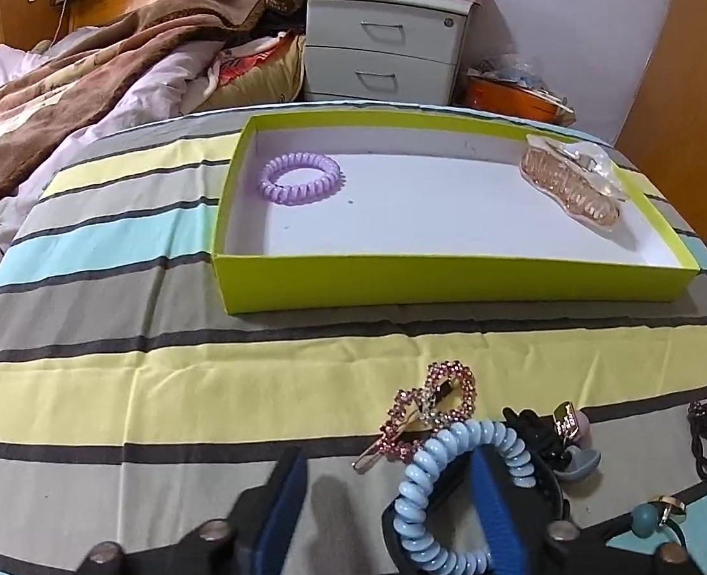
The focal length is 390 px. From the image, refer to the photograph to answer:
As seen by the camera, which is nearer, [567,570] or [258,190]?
[567,570]

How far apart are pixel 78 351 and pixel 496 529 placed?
0.188 meters

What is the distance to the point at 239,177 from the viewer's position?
0.215 m

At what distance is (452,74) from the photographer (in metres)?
0.864

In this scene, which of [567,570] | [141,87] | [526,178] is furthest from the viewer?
[141,87]

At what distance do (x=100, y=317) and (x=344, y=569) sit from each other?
0.528ft

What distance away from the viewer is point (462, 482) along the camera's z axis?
0.125 meters

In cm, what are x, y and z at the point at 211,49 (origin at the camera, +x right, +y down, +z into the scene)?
(-33.5, -56.5, 75.6)

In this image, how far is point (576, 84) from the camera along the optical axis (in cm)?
110.7

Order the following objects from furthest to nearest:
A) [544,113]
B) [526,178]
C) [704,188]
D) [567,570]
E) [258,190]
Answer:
[544,113], [704,188], [526,178], [258,190], [567,570]

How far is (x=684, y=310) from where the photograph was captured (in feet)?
0.650

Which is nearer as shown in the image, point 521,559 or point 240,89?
point 521,559

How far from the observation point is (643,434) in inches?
5.45

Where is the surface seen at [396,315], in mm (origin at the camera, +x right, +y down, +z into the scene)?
(19, 13, 177)

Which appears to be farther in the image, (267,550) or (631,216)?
(631,216)

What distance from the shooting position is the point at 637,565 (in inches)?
1.88

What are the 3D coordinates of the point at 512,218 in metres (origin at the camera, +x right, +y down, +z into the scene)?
(0.100, -0.047, 0.236)

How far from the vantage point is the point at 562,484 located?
12.4cm

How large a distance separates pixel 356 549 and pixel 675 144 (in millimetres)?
1131

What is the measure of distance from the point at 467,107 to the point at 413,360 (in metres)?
1.151

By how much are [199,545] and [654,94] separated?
4.641 feet

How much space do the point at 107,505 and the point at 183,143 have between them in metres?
0.273

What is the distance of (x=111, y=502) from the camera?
0.363 feet
